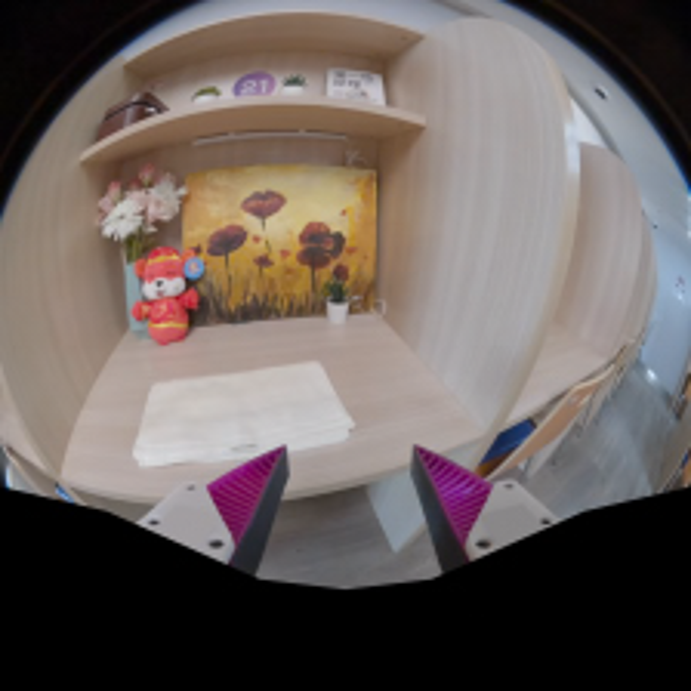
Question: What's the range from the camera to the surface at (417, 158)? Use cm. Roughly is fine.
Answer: It's about 44 cm away.

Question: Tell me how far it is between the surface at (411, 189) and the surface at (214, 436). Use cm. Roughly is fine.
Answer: Close to 58 cm.

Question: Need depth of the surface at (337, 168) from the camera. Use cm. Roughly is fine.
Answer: It's 57 cm away.

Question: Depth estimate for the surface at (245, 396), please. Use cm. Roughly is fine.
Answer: Its depth is about 41 cm.

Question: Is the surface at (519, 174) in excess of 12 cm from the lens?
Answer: yes

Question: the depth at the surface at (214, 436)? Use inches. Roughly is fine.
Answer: The camera is 13 in from the surface at (214, 436).

